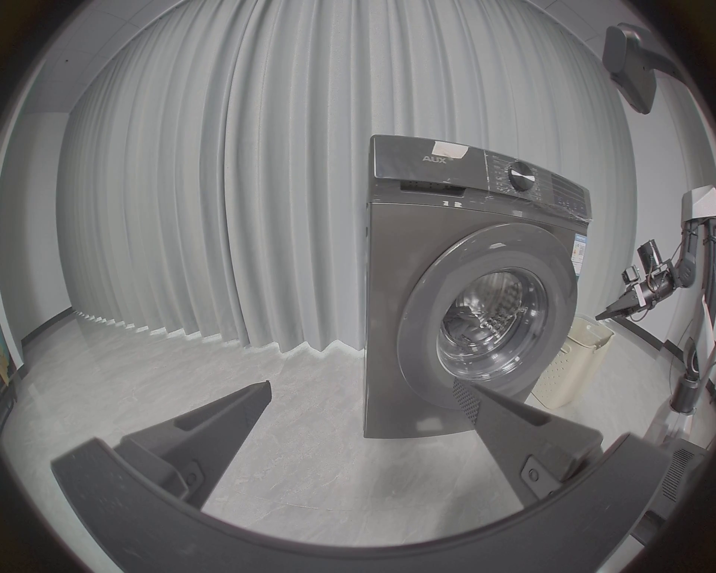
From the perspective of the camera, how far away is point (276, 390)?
0.757 m

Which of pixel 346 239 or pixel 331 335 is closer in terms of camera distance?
pixel 346 239

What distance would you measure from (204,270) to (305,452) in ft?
3.211

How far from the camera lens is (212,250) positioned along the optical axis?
0.844 metres

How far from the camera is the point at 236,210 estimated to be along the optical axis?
0.772 meters

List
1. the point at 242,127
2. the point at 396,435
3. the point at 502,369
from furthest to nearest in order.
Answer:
1. the point at 242,127
2. the point at 396,435
3. the point at 502,369

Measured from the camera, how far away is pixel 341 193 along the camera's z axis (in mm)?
794

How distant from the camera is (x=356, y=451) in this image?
0.519m

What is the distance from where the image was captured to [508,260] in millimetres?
344

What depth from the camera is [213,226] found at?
2.652 ft

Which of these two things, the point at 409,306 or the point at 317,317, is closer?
the point at 409,306

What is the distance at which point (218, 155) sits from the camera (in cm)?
66.0

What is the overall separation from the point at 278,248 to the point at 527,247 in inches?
35.94

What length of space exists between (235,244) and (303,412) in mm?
797

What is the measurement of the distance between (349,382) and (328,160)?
3.260ft

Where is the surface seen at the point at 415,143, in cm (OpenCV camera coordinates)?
(10.3, -24.7, 28.3)

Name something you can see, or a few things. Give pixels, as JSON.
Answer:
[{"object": "washing machine", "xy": [470, 283]}]

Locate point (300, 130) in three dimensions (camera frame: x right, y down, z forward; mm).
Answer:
(-243, -669, 680)
